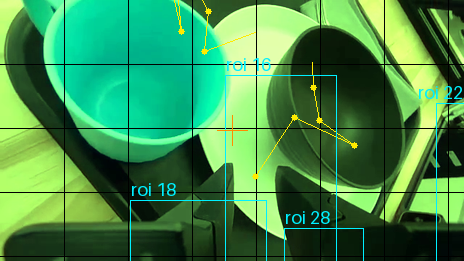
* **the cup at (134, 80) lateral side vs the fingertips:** Left.
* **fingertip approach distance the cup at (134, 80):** 9.1 cm.
